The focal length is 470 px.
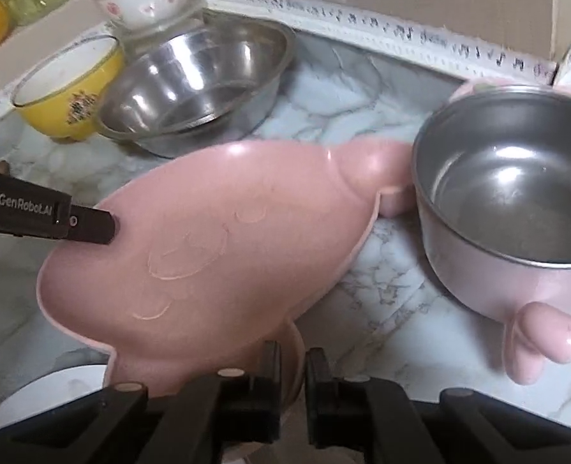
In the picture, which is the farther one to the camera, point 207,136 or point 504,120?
point 207,136

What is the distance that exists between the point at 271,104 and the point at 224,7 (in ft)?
0.586

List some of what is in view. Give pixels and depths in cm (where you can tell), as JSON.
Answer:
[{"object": "pink plate", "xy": [226, 269]}, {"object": "pink steel-lined bowl", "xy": [538, 218], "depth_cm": 23.3}]

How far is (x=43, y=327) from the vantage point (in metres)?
0.306

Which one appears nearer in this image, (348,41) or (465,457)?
(465,457)

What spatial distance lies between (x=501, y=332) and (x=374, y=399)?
166 millimetres

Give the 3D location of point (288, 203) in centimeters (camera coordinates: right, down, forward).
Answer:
(0.2, -1.5, 25.3)

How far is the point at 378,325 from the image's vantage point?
246 mm

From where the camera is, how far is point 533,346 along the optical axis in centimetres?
15.1

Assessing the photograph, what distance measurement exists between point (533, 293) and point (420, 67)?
20.3 cm

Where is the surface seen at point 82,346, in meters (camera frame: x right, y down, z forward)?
(-0.133, 0.074, 0.286)

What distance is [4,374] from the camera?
28.7 centimetres

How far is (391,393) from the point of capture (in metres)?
0.090

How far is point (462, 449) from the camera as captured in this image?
0.073 meters

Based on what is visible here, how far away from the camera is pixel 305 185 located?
25.7 centimetres

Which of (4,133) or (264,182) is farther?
(4,133)

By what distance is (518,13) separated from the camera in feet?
0.784

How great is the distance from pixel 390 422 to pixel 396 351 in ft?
0.535
